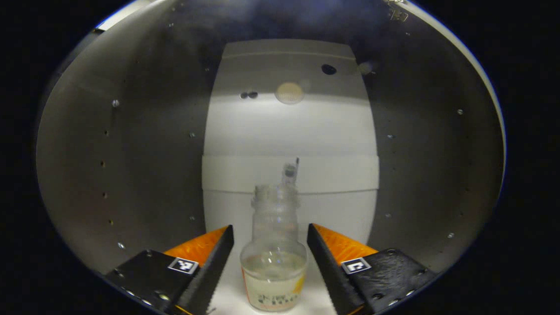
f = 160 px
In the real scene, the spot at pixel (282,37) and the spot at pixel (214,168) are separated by 424 mm, point to point.
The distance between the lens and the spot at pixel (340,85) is 309 mm.
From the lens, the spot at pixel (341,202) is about 288 mm away.
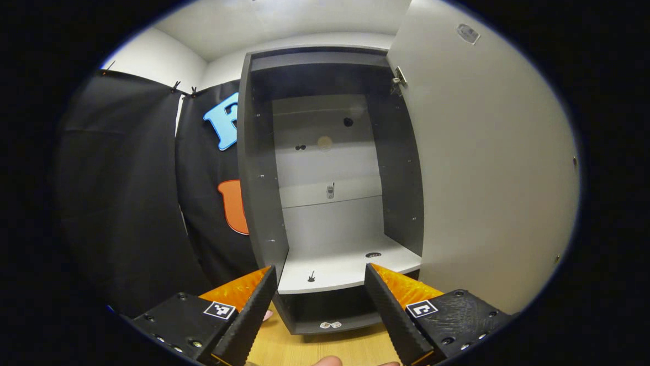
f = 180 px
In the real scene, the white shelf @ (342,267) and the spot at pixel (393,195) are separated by 268 mm, point to point.
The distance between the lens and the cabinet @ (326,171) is 567 mm.
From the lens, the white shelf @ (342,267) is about 372 mm away.
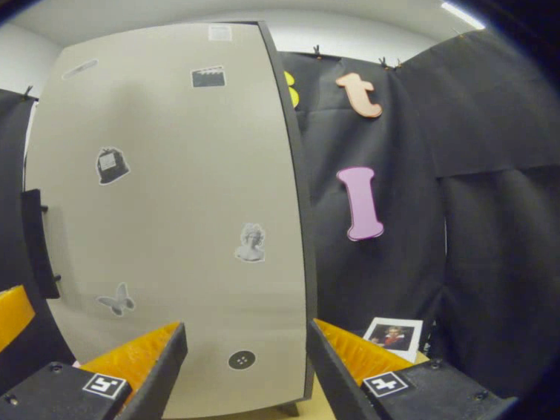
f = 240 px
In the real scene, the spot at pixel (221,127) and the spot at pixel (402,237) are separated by 762 mm, point to point.
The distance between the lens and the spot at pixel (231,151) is 237 mm.
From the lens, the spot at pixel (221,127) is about 234 mm away.
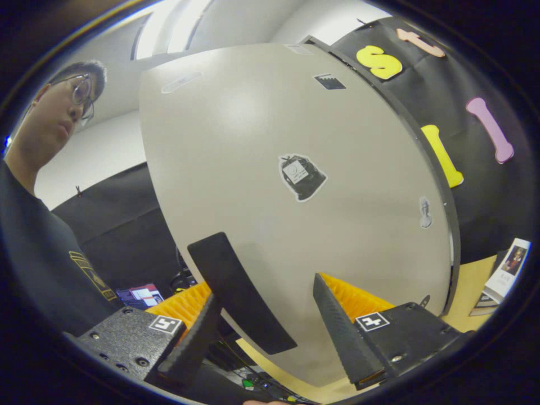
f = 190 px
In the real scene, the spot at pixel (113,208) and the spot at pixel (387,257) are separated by 1767 mm, point to point.
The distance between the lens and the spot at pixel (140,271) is 1048 mm.
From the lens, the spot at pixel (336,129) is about 169 mm away.
